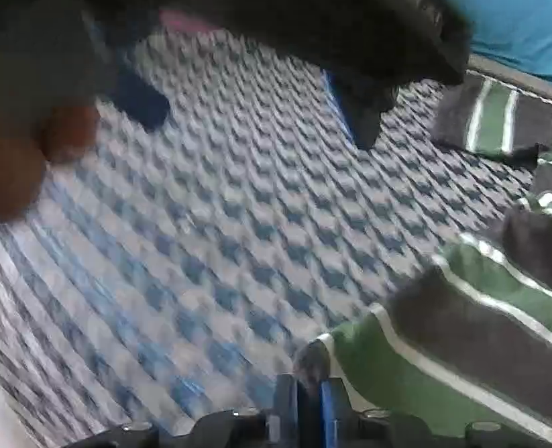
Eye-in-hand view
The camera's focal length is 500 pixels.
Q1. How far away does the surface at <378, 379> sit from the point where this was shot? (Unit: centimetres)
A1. about 17 cm

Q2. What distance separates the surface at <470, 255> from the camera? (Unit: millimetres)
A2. about 233 mm

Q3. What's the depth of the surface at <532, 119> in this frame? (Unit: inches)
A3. about 16 in

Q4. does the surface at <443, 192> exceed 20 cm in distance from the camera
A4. yes

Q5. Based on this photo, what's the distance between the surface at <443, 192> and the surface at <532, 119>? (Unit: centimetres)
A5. about 18 cm

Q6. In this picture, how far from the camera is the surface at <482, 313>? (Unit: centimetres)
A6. about 20 cm

